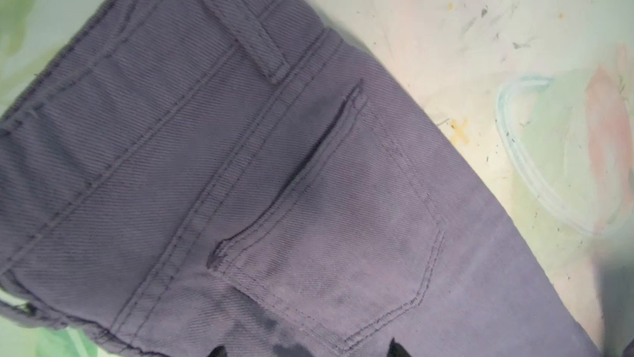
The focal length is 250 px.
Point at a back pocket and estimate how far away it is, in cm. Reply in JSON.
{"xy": [331, 261], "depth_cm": 16.3}
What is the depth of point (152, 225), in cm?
12.7
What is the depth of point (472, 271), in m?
0.22
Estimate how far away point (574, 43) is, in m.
0.23
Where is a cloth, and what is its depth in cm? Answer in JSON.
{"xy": [214, 187], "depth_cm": 13.5}
